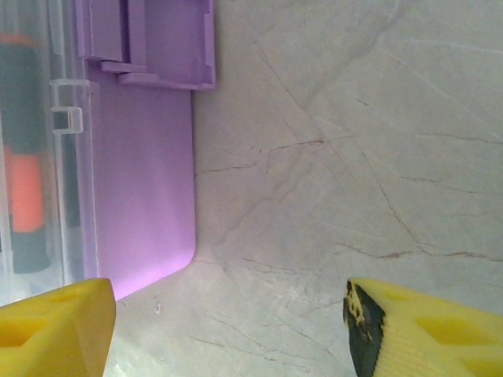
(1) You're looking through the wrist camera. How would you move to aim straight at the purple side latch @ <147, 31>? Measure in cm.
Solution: left by 3.6 / up by 5.6
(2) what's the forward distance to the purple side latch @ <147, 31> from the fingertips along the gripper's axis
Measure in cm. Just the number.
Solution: 10.2
